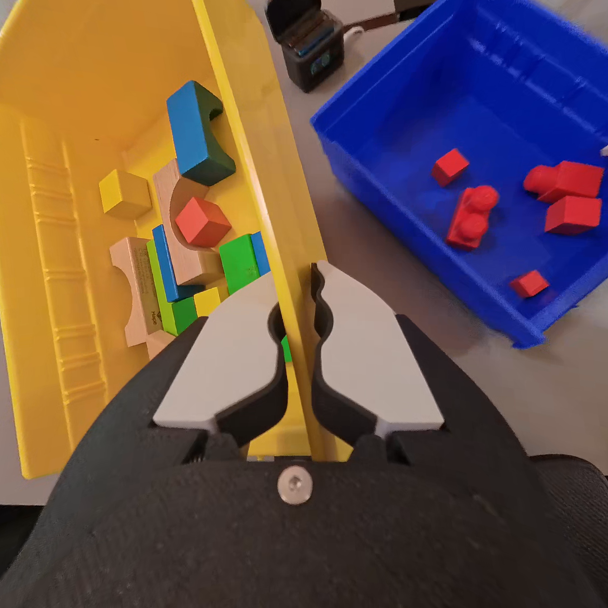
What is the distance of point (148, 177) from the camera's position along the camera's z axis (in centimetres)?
25.6

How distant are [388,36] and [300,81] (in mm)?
143

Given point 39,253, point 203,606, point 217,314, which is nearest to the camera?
point 203,606

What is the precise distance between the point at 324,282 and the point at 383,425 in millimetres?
58

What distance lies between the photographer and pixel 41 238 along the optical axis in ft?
0.693

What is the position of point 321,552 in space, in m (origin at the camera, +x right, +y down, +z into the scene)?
(0.003, 0.036, 0.045)

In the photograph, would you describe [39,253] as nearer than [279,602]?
No

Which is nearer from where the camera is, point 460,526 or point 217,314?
point 460,526

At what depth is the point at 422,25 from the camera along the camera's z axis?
27.0 cm

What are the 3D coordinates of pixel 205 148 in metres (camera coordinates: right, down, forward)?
(-0.067, -0.106, 0.189)

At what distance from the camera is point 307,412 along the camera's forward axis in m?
0.108

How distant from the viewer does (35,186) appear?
0.215 m

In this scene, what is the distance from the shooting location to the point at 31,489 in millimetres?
318

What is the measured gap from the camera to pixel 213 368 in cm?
7.7

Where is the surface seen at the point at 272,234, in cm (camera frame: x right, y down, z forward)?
(-1.1, -2.5, 10.1)

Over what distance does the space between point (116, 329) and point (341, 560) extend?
253 mm

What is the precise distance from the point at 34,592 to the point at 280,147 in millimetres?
159

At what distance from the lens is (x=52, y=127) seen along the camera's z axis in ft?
0.758

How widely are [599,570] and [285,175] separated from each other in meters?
0.359

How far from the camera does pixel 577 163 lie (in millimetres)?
286

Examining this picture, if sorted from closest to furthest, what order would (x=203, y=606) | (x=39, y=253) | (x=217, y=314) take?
(x=203, y=606) → (x=217, y=314) → (x=39, y=253)

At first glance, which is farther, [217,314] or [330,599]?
[217,314]

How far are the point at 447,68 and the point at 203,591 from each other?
18.86 inches
